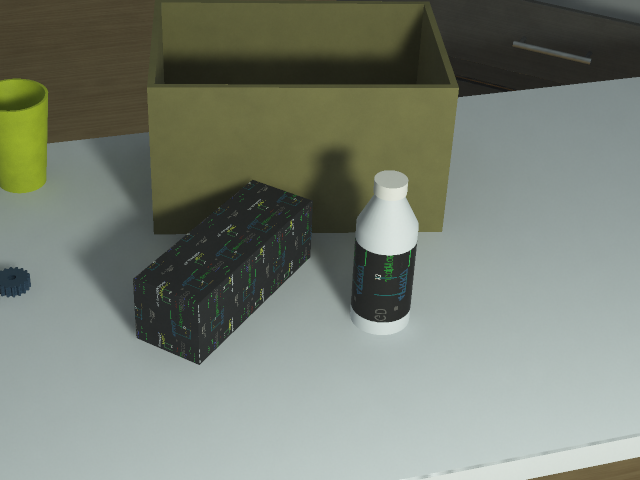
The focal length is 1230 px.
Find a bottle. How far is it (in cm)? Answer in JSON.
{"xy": [384, 258], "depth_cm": 109.8}
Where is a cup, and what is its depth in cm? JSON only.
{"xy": [23, 135], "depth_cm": 127.4}
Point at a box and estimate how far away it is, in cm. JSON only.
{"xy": [222, 271], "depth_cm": 110.4}
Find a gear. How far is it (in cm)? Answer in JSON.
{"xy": [14, 282], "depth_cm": 117.4}
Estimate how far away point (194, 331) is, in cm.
108.3
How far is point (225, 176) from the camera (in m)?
1.23
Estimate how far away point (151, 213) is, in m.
1.30
